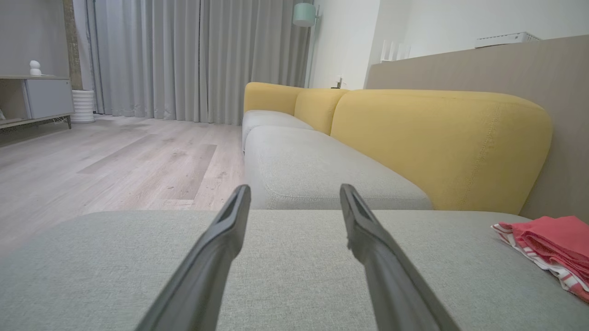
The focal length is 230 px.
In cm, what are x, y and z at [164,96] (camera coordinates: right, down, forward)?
(-182.4, -110.6, 311.2)

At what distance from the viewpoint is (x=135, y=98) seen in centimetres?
302.8

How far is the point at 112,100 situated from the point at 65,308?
3.742m

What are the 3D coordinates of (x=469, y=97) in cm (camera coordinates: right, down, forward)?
(56.2, -25.2, 70.2)

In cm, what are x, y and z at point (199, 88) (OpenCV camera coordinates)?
(-134.5, -125.1, 318.6)

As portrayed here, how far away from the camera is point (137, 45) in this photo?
2.832 metres

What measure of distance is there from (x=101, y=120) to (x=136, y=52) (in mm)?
1001

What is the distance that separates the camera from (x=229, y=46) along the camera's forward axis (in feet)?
10.169

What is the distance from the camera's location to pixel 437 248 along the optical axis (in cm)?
34.3

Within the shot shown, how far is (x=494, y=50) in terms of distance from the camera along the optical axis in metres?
0.861

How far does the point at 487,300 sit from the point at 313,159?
1.990 feet

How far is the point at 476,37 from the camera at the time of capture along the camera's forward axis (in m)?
1.172

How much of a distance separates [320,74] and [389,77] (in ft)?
4.958

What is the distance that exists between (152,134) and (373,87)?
2.173 m

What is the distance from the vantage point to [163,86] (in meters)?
3.069

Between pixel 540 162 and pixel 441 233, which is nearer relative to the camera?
pixel 441 233

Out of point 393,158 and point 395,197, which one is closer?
point 395,197

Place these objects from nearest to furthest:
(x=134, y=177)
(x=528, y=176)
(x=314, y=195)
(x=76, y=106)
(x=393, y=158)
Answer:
(x=314, y=195) → (x=528, y=176) → (x=393, y=158) → (x=134, y=177) → (x=76, y=106)

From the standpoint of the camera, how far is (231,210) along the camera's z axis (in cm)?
8.8

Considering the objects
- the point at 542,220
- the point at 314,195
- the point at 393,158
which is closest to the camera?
the point at 542,220

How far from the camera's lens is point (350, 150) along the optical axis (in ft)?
3.538

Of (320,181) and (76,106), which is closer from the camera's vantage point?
(320,181)

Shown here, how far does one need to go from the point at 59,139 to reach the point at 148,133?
708 mm
